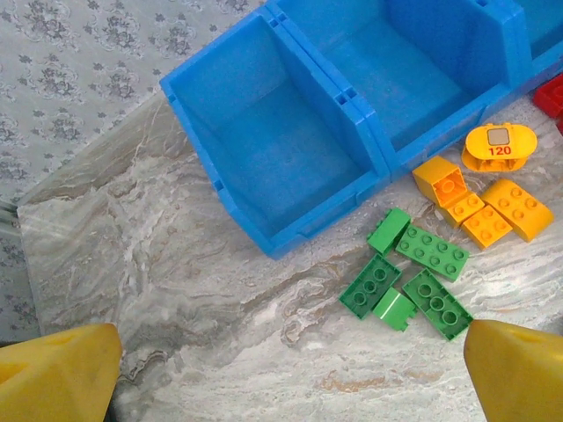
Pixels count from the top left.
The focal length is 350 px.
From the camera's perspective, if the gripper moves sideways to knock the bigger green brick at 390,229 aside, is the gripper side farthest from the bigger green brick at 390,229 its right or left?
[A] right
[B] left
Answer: [B] left
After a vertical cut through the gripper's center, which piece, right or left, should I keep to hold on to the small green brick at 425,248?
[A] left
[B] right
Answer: [B] right
